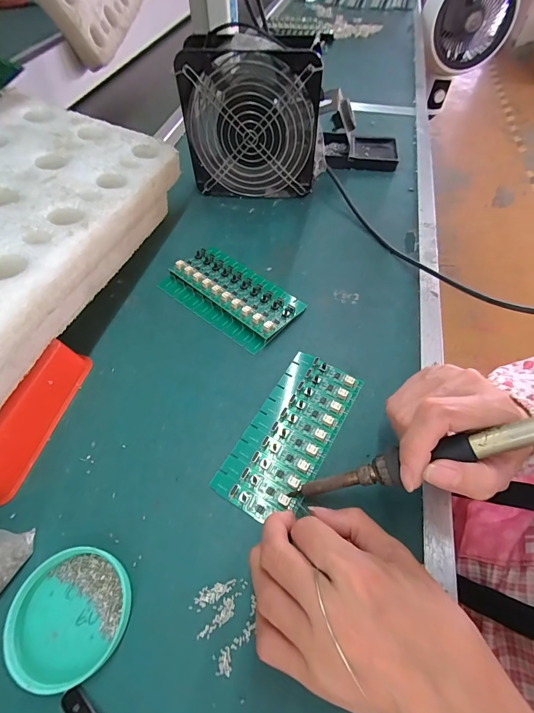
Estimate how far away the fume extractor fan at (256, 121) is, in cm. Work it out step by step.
Edge pixels: (248, 25), (248, 197)
True span ≈ 20.5 cm
Span in the image = 197 − 25 = 172 px
Focal length ≈ 340 px
Depth = focal length × true span ÷ span in the image = 340 × 20.5 ÷ 172 = 40.5 cm
